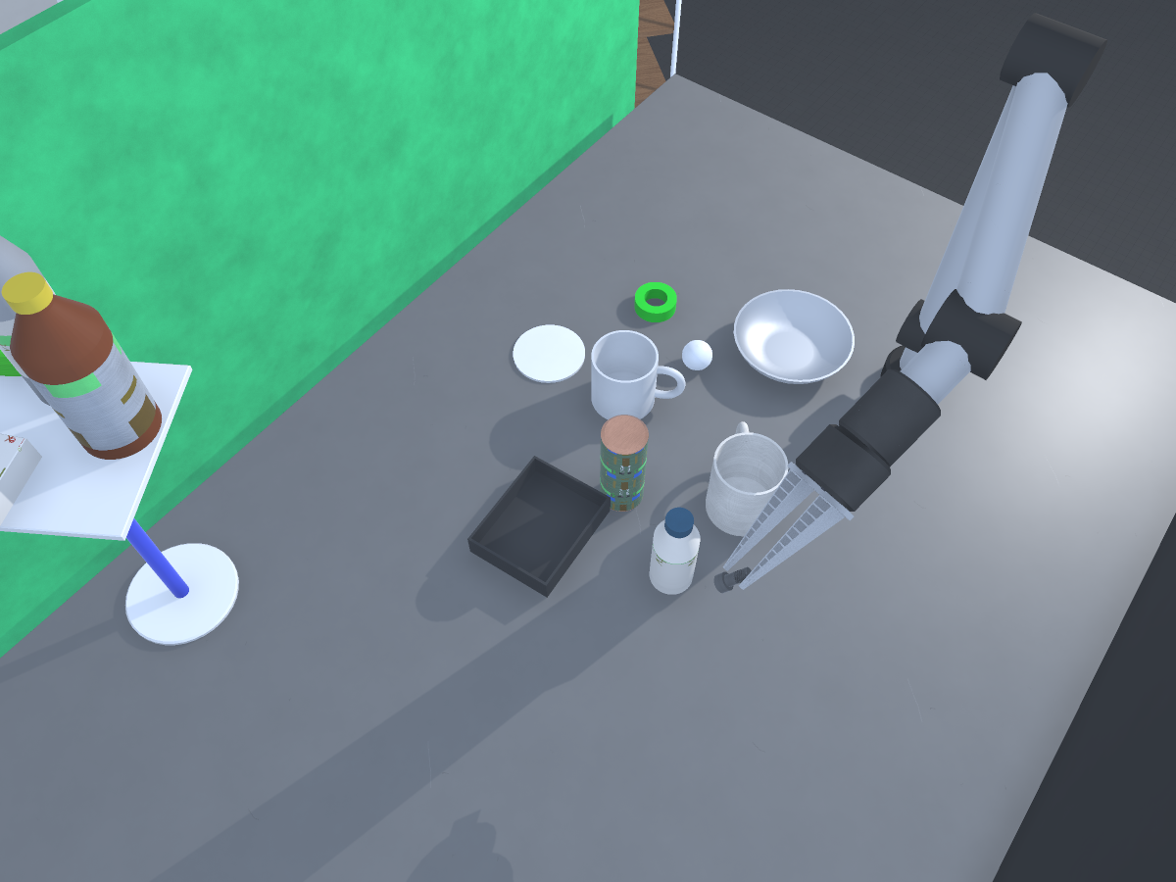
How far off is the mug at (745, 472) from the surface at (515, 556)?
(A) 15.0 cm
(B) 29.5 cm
B
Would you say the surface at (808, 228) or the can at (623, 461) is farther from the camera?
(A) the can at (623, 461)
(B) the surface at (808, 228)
B
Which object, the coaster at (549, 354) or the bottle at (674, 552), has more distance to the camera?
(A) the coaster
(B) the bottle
A
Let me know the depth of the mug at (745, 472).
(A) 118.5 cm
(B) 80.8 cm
A
